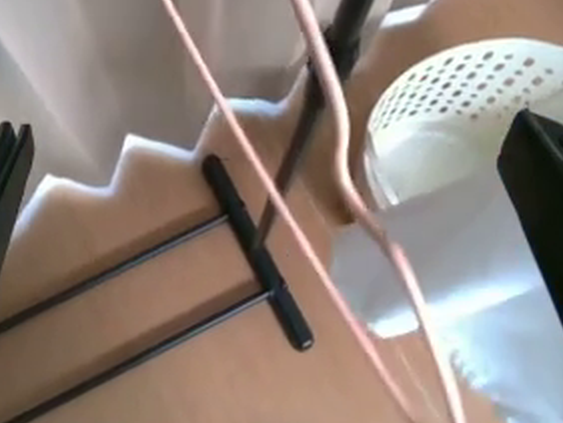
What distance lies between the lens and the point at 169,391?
1183 millimetres

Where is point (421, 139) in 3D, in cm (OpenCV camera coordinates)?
(27.7, -14.7, 134.0)

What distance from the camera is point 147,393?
46.33 inches

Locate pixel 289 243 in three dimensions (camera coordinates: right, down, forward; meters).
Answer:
(0.011, 0.060, 1.277)

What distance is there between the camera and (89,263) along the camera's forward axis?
4.015 feet

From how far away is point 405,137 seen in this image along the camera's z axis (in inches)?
52.53

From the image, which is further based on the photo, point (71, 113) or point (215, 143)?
point (215, 143)

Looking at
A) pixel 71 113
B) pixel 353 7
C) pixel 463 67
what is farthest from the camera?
pixel 463 67

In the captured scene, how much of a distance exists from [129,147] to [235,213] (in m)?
0.260

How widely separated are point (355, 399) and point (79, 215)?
621mm

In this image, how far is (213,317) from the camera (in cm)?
121.6

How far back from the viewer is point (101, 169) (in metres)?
1.153

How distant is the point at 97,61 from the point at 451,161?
74.8 cm

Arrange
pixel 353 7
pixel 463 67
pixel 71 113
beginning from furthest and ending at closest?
pixel 463 67 → pixel 71 113 → pixel 353 7

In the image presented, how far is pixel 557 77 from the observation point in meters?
1.146

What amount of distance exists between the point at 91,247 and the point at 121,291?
4.08 inches

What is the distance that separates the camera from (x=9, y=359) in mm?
1161

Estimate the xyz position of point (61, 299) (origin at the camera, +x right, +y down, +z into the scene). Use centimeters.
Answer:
(-41.0, 16.3, 118.9)

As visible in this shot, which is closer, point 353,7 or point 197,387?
point 353,7

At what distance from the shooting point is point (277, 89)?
1304 millimetres

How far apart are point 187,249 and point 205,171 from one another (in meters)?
0.159

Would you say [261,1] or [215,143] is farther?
[215,143]

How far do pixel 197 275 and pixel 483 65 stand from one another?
0.639m
